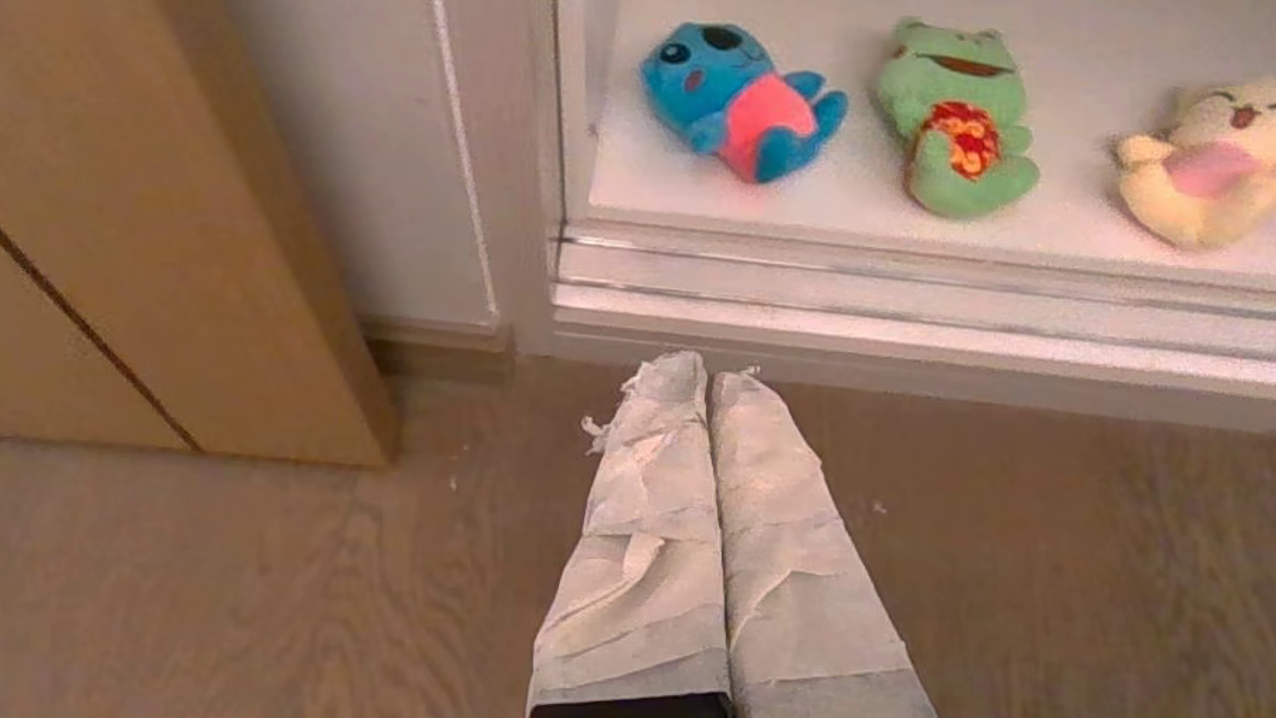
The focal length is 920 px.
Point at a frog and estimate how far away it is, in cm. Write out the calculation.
Position in the image: (953, 87)
Opposite edges: (930, 24), (988, 213)
Size in the image = √((988 - 930)² + (213 - 24)²) = 198 px
True size ≈ 18.0 cm
Depth = focal length × true size / size in the image = 920 × 18.0 / 198 = 83.6 cm
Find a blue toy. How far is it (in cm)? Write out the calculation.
Position in the image: (739, 108)
Opposite edges: (653, 51), (818, 150)
Size in the image = √((818 - 653)² + (150 - 51)²) = 192 px
True size ≈ 16.9 cm
Depth = focal length × true size / size in the image = 920 × 16.9 / 192 = 81.0 cm
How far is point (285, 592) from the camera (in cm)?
75.5
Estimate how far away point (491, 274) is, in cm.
73.3
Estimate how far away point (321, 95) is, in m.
0.553
